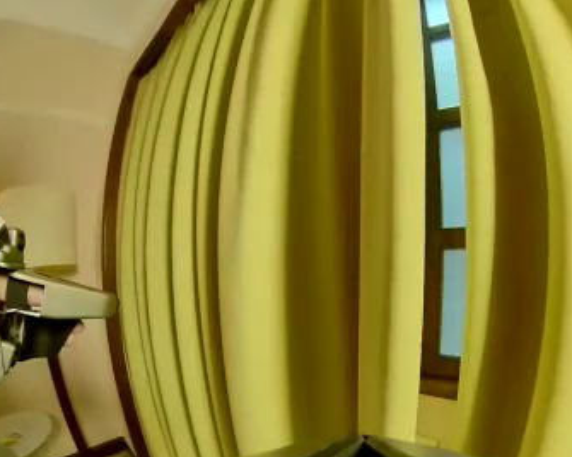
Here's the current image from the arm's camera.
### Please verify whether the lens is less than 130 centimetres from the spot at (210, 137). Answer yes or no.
yes

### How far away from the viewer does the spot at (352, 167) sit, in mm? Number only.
449

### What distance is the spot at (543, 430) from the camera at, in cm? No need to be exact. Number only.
13

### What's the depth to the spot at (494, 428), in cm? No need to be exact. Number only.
18

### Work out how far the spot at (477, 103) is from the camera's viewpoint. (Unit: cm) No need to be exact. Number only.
26

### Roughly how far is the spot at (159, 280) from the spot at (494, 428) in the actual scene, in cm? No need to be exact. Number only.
91

